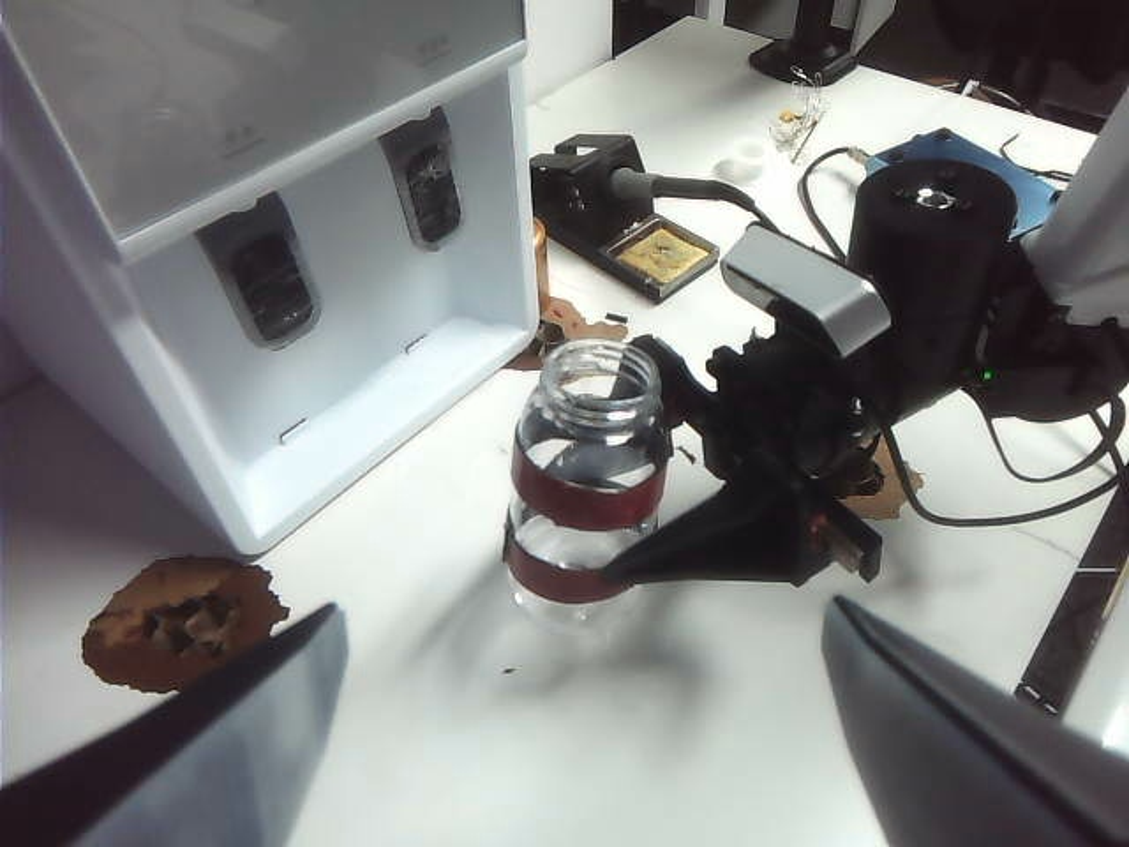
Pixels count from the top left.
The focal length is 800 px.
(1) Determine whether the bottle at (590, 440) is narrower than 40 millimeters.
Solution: no
